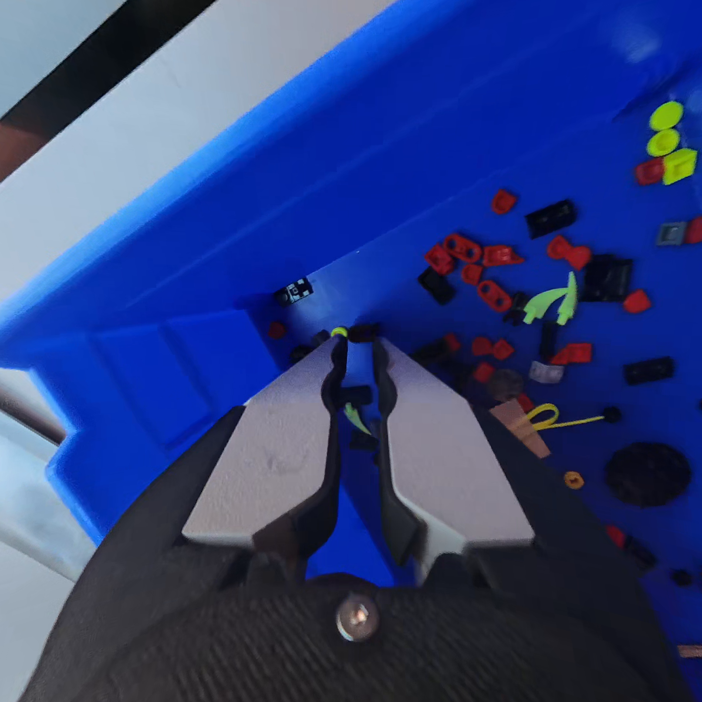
Q: What's the distance to the point at (600, 410) from the camera position?
A: 0.152 m
Q: I'd like the distance from the camera to the point at (518, 500).
A: 0.067 m
Q: What distance is the point at (403, 535) from the camera at?
A: 0.070 m
